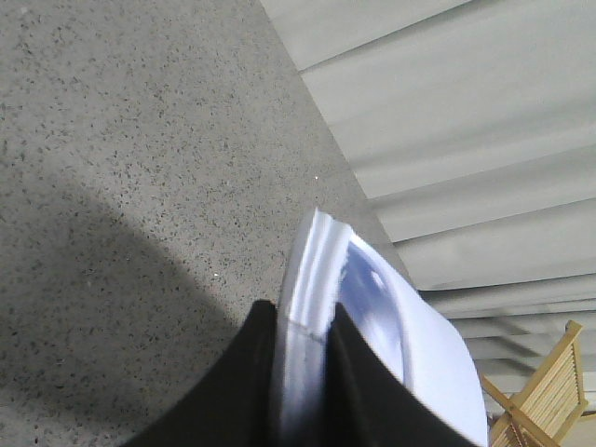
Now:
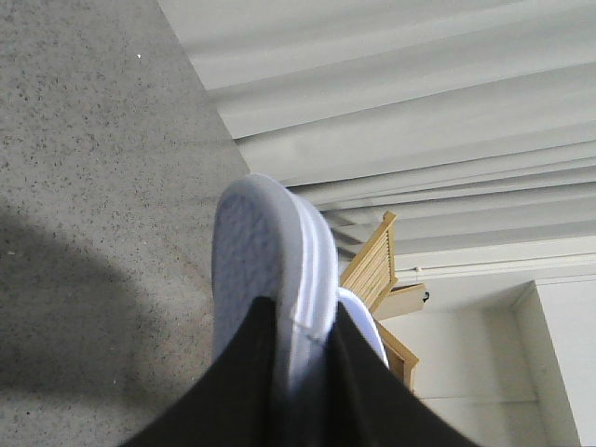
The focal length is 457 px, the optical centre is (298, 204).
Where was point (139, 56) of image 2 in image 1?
[316, 178]
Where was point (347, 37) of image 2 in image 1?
[512, 143]
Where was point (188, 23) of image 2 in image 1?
[354, 144]
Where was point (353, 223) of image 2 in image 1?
[527, 332]
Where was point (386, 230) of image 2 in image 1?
[572, 343]
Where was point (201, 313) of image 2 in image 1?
hidden
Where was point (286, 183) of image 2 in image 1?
[445, 286]
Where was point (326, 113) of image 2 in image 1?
[490, 215]
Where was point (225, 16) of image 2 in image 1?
[388, 134]
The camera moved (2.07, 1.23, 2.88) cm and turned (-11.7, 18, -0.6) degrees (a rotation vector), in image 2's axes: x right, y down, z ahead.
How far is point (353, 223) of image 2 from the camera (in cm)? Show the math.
Match in image 1: (527, 332)
Lens distortion: small
Without the rotation = (527, 332) rotated by (11.7, -18, 0.6) degrees = (362, 229)
Shift in x = 362 − 353 = 9 px, too small to triangulate
Depth ≈ 118.1 cm
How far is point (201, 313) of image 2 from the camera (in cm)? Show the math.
Match in image 1: hidden, so can't triangulate
Depth ≈ 58.6 cm
